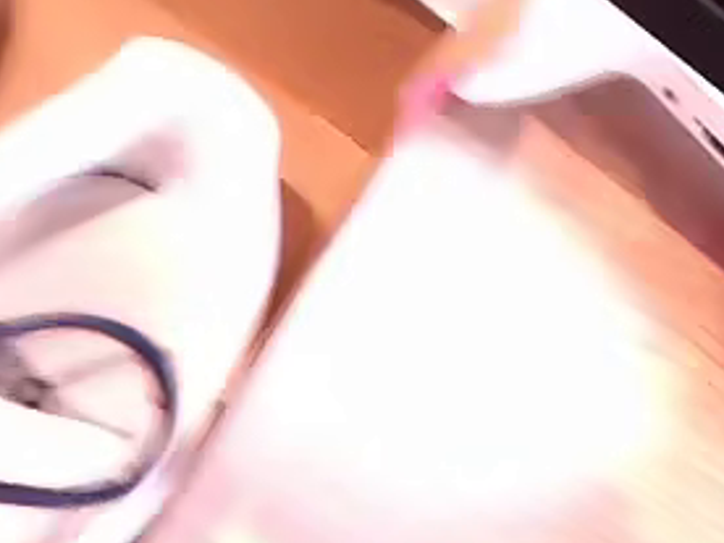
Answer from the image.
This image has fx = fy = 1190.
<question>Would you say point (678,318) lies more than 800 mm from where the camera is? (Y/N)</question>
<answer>N</answer>
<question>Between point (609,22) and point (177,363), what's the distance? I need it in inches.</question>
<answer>The distance is about 7.5 in.</answer>
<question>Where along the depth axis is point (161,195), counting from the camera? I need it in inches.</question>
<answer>It's 9.4 in away.</answer>
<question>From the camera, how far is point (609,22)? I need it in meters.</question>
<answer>Roughly 0.363 m from the viewpoint.</answer>
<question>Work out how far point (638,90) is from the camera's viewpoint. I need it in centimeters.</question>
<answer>41.4 cm from the camera.</answer>
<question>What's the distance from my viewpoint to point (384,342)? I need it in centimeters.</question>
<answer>The depth is 35.0 cm.</answer>
